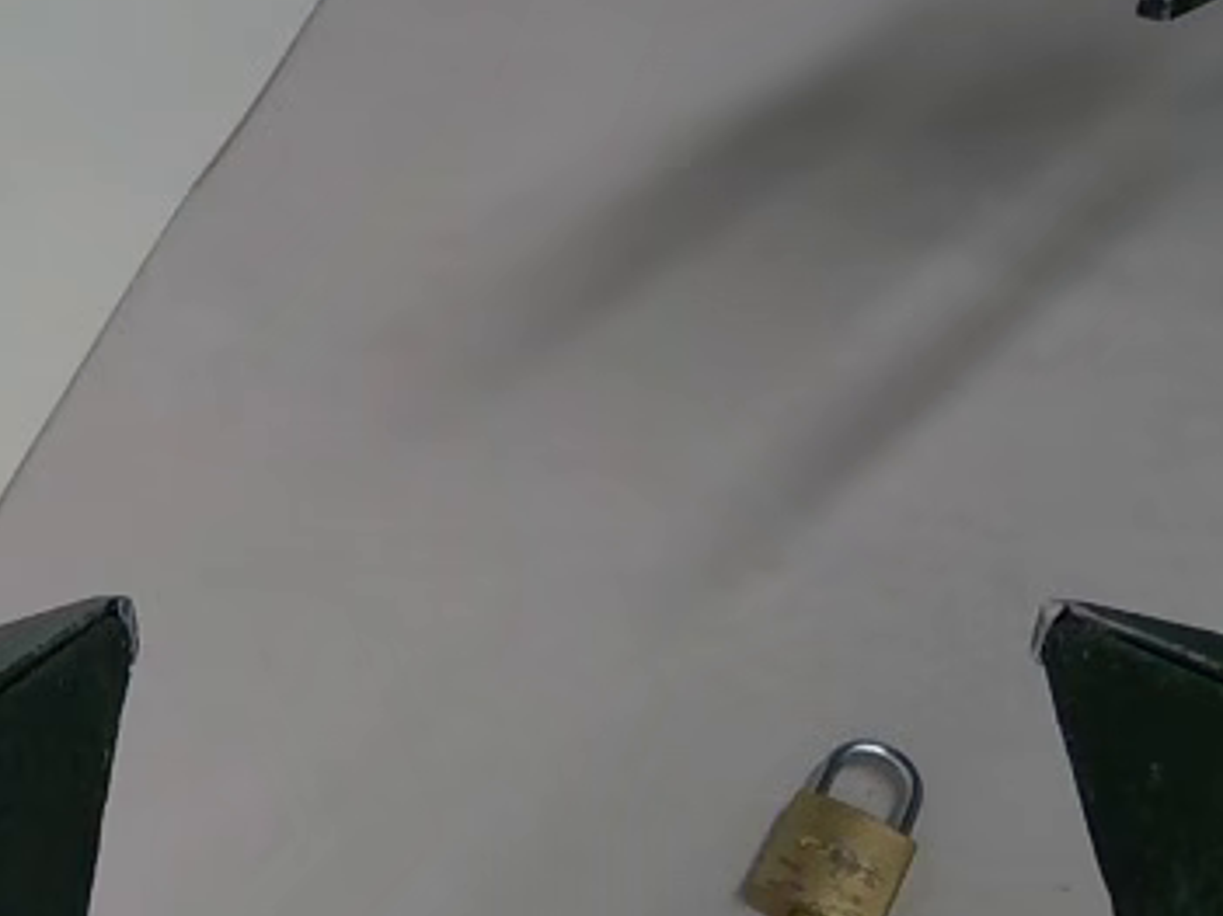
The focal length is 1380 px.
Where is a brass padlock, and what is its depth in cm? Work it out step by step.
Position in the image: (827, 879)
Edge pixels: (763, 847), (891, 911)
Size in the image = sqrt((891 - 763)**2 + (911 - 847)**2) = 143 px
Actual size ~ 2.4 cm
Depth = focal length * actual size / size in the image = 1380 * 2.4 / 143 = 23.2 cm
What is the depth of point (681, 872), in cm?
24.7
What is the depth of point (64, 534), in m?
0.310
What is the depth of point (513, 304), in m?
0.351
